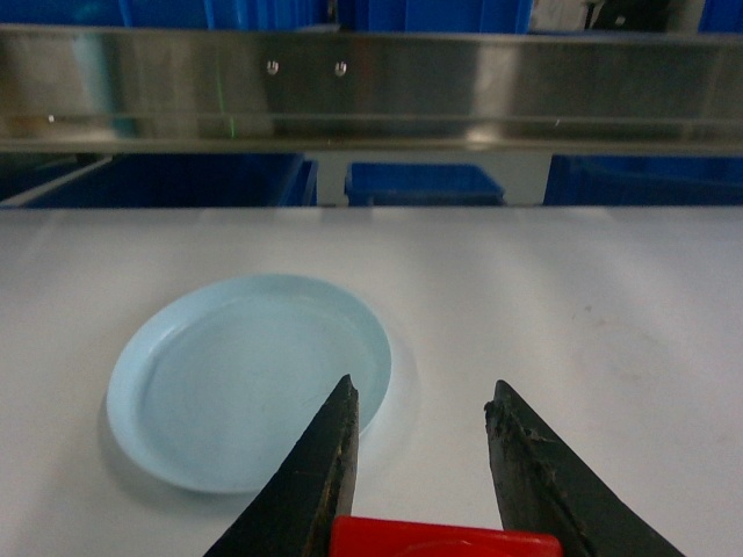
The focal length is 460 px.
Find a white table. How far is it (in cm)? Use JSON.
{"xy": [603, 303], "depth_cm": 41.4}
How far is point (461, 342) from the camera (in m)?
0.365
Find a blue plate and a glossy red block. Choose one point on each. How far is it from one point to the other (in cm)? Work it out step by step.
Blue plate: at (249, 377), depth ≈ 32.1 cm
Glossy red block: at (447, 537), depth ≈ 6.3 cm
Difference across the image ≈ 10.4 cm
Depth difference = 32.1 - 6.3 = 25.8 cm
Straight-line distance = √(difference across the image² + depth difference²) = √(10.4² + 25.8²) = 27.8 cm
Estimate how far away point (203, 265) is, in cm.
43.4
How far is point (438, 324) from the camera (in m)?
0.382
